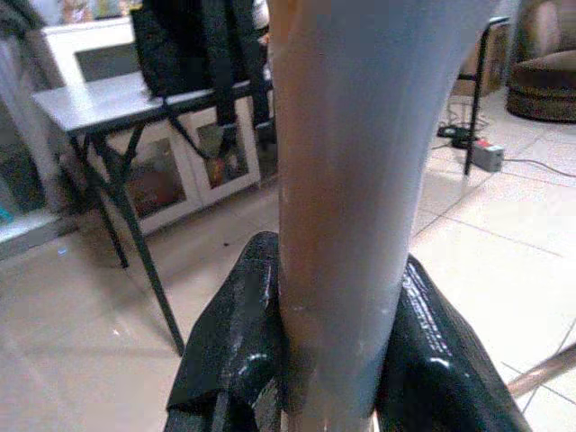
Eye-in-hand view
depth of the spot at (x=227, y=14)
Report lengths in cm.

Close to 68.9 centimeters.

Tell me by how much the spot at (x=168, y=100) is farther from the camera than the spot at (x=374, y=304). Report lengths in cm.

67.9 centimeters, approximately.

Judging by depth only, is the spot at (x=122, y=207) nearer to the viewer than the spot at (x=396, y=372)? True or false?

False

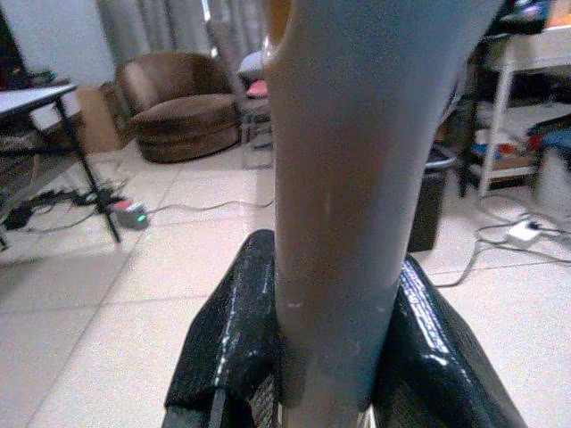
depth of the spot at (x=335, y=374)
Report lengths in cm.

Close to 6.2 centimeters.

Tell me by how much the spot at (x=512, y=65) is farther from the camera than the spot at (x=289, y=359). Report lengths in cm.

117.2 centimeters, approximately.

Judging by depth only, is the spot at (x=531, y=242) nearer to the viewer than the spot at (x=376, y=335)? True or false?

False

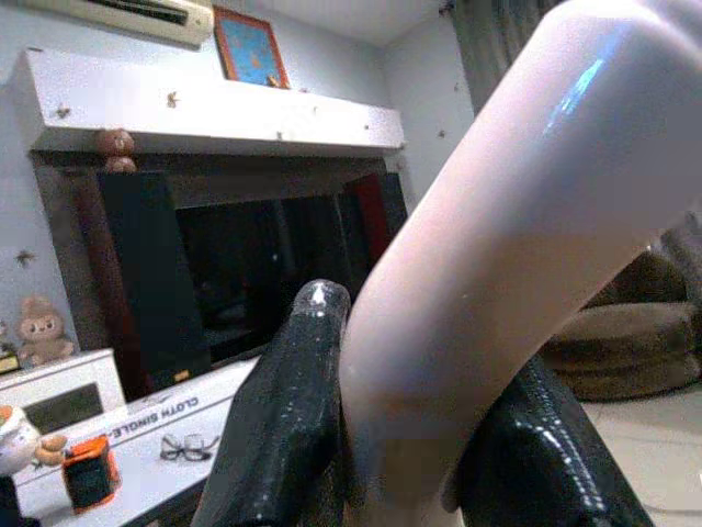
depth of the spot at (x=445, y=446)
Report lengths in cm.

Close to 6.4 centimeters.

